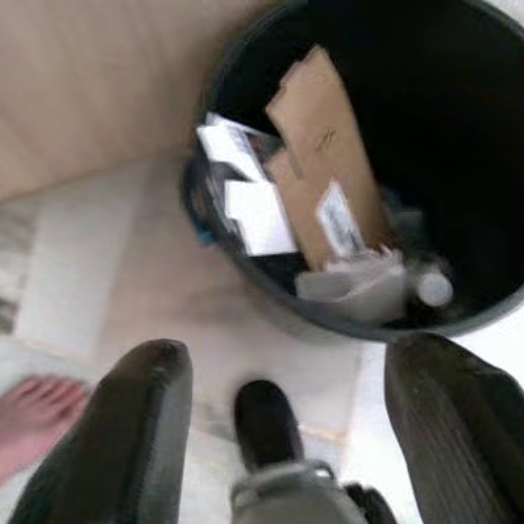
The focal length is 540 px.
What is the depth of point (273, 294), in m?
0.392
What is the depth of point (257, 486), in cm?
31.1
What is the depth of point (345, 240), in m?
0.524
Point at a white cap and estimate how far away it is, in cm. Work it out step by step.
Position in the image: (433, 288)
Endpoints: (419, 275), (447, 303)
Span in pixels = √((447 − 419)² + (303 − 275)²) = 40 px
Real span ≈ 3.8 cm
Depth = focal length × real span ÷ span in pixels = 540 × 3.8 ÷ 40 = 51.3 cm
